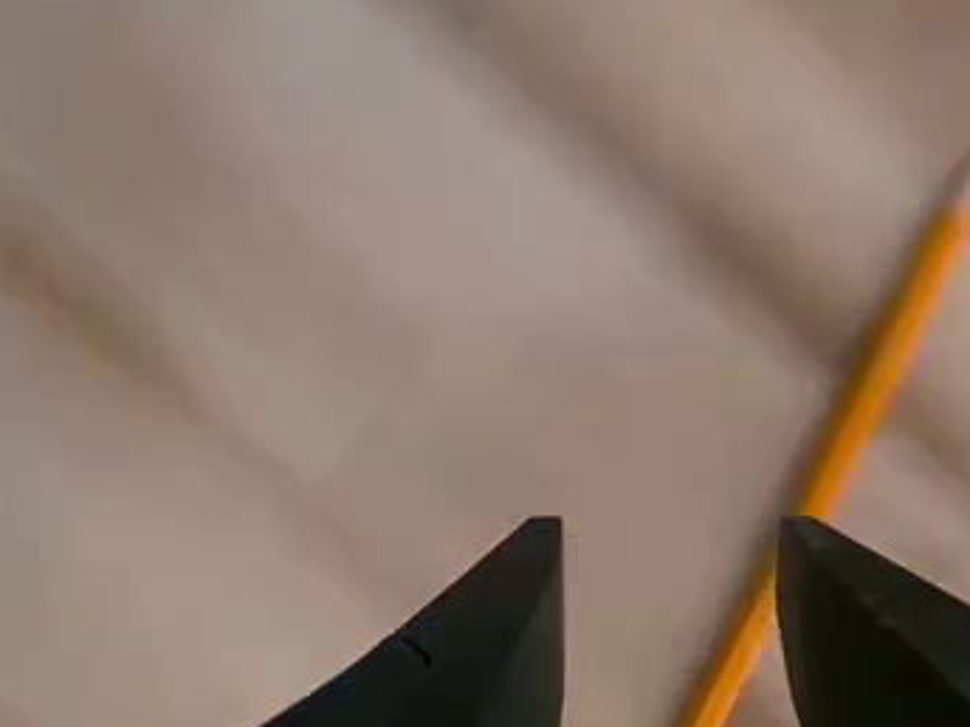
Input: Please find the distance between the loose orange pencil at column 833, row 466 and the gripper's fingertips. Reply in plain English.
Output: My estimate: 0.082m.
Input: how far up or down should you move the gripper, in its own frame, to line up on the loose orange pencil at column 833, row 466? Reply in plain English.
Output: Move 0.022m down.
